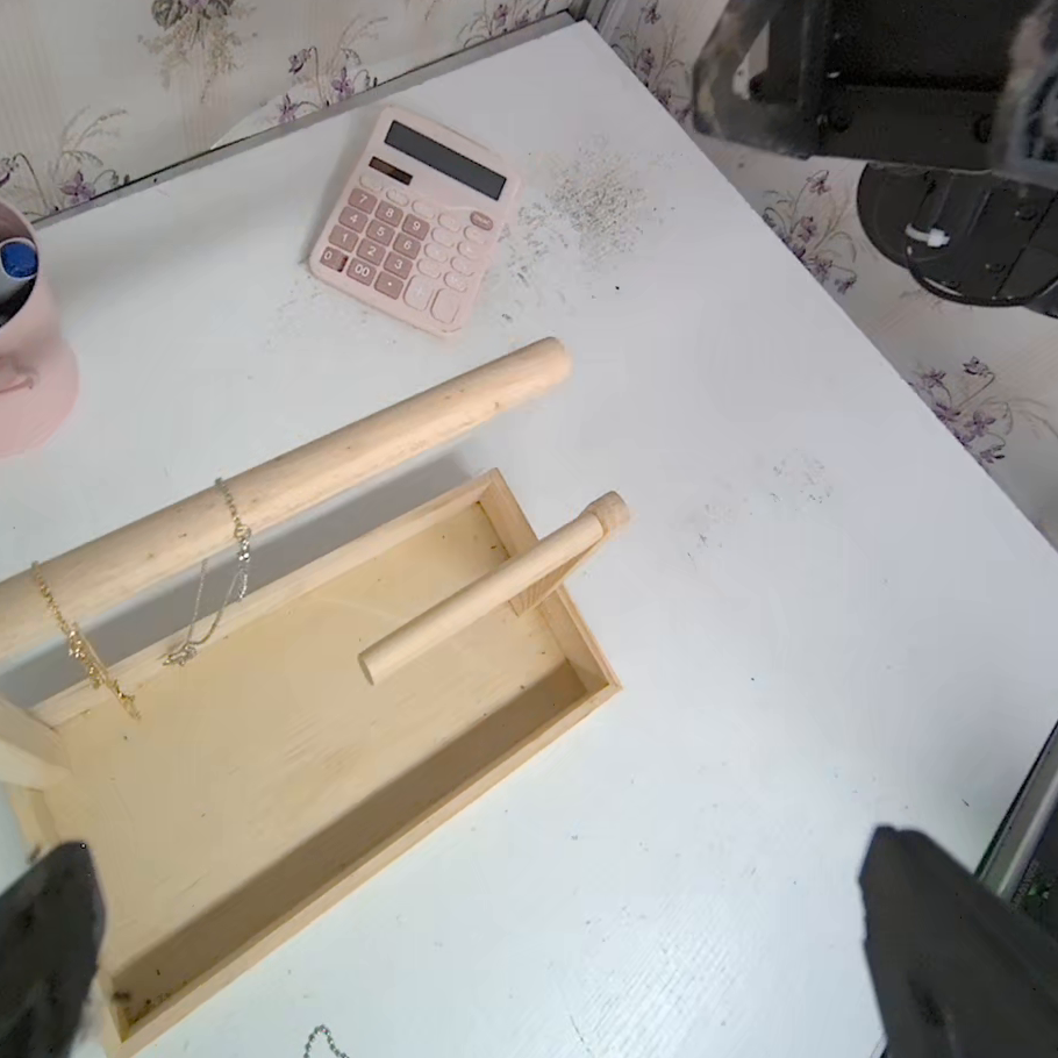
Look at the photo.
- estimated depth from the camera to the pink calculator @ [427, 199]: 594 mm
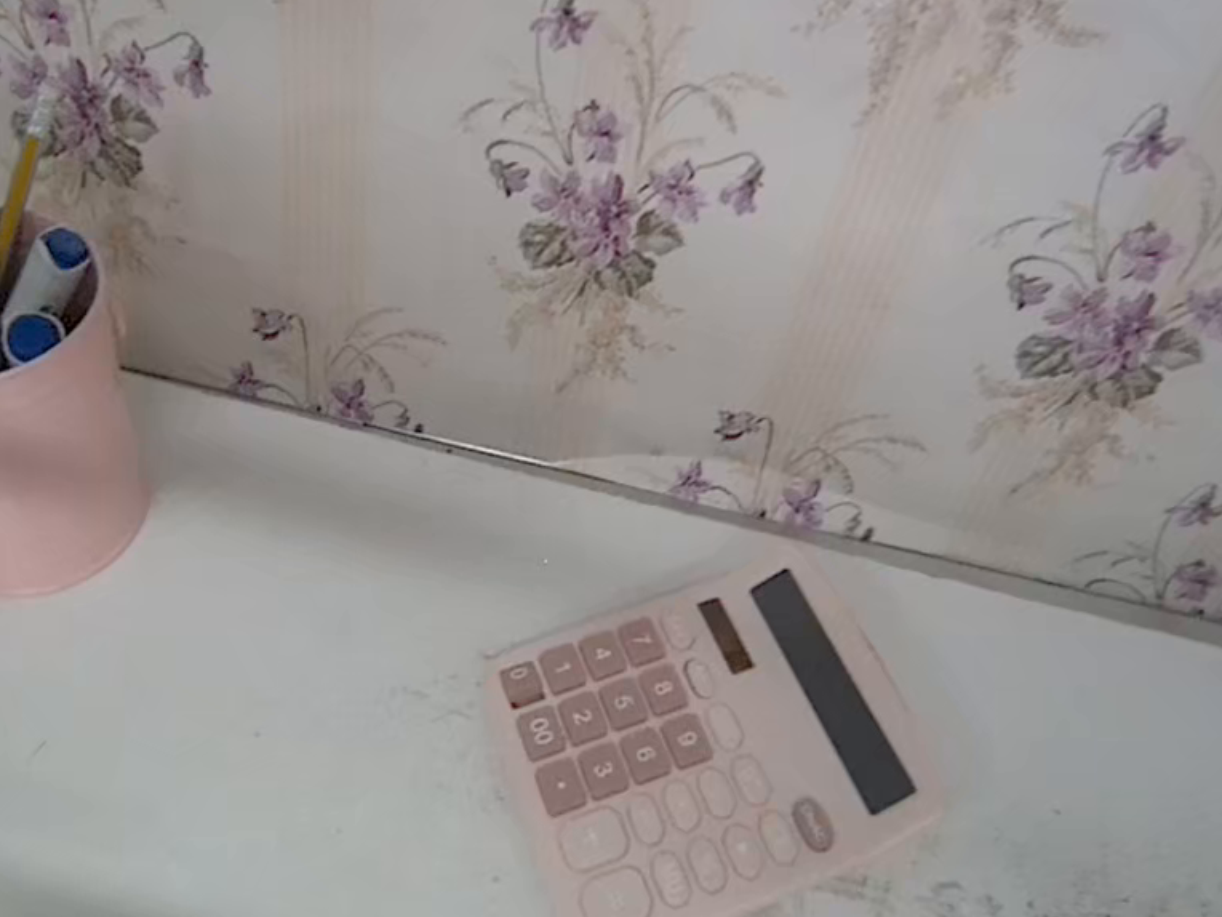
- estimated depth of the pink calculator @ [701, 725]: 413 mm
